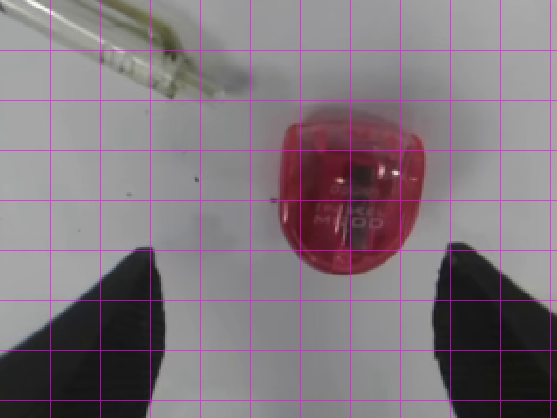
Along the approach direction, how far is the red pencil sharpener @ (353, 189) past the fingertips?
2.6cm
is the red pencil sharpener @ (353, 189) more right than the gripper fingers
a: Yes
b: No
a
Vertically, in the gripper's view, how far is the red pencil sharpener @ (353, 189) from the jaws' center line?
0.3cm up
